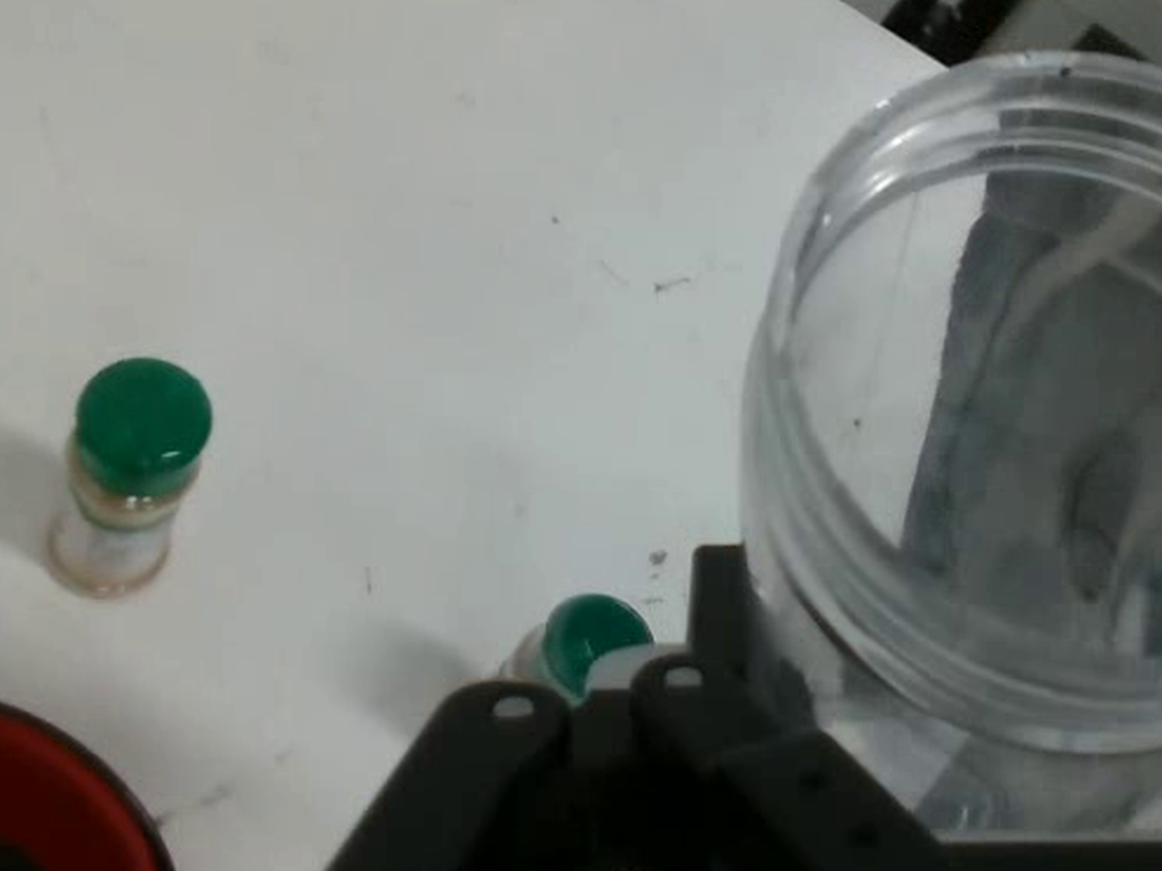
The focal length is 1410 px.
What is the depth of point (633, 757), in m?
0.141
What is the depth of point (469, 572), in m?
0.548
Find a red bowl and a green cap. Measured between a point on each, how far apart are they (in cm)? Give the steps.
Red bowl: at (50, 799), depth ≈ 40.3 cm
Green cap: at (144, 413), depth ≈ 41.1 cm
Offset in the image plane ≈ 11.2 cm
Depth offset = 41.1 - 40.3 = 0.8 cm
Straight-line distance = sqrt(offset in the image plane^2 + depth offset^2) = sqrt(11.2^2 + 0.8^2) = 11.2 cm
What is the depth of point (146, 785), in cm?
46.2
